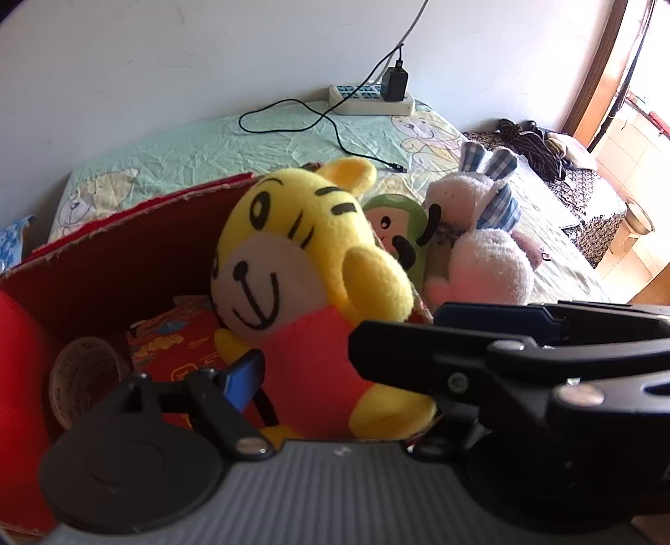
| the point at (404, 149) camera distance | 0.487 meters |
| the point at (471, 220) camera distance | 0.251 meters |
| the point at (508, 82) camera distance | 0.727 meters |
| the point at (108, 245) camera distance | 0.174 meters |
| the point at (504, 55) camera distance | 0.634 meters |
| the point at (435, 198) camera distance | 0.278 meters |
